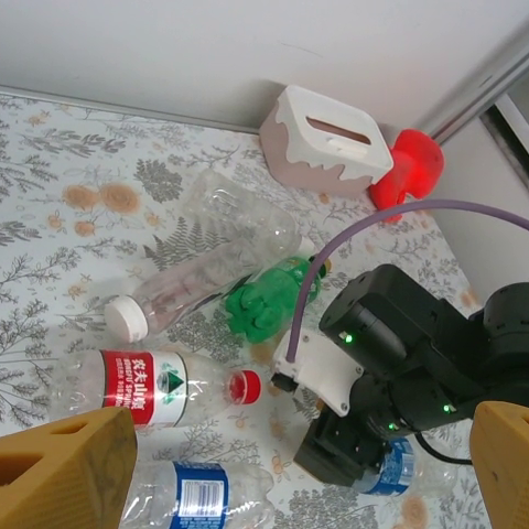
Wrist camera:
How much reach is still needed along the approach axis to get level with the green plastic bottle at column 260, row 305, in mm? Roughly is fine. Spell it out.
three hundred sixteen millimetres
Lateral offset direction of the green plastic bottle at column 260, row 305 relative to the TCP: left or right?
left
